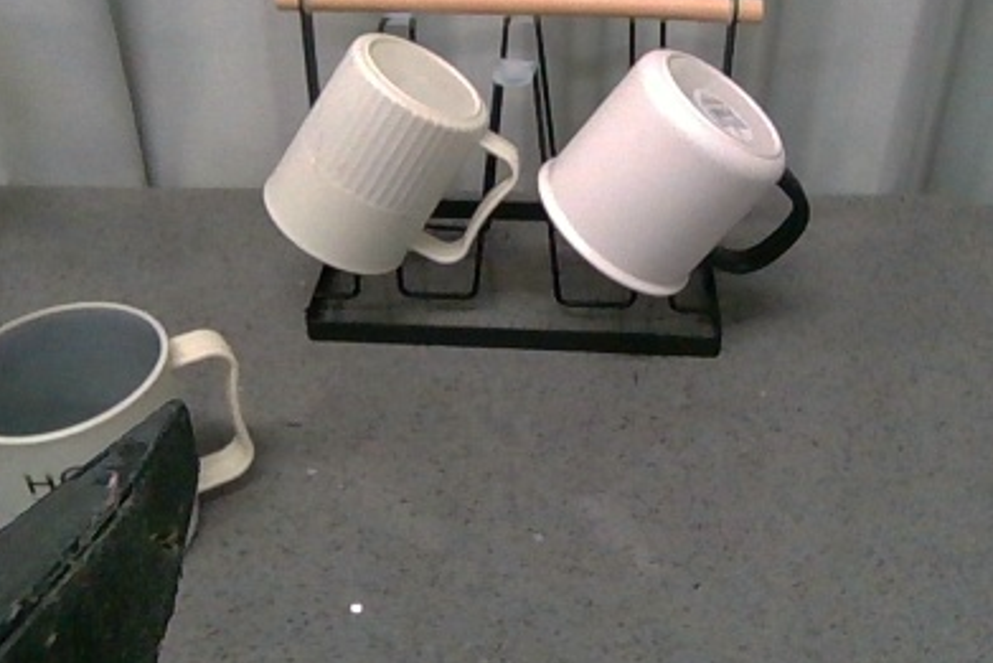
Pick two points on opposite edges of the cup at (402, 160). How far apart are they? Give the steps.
Real span ≈ 11.5 cm
Endpoints: (335, 267), (459, 72)
Span in pixels = √((459 − 335)² + (267 − 72)²) = 231 px
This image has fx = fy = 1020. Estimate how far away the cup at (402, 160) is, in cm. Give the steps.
Depth = focal length × real span ÷ span in pixels = 1020 × 11.5 ÷ 231 = 50.8 cm
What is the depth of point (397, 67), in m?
0.493
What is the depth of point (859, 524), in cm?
44.4
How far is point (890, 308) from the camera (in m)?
0.582
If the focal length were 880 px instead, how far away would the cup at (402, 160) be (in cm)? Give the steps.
Depth = focal length × real span ÷ span in pixels = 880 × 11.5 ÷ 231 = 43.8 cm
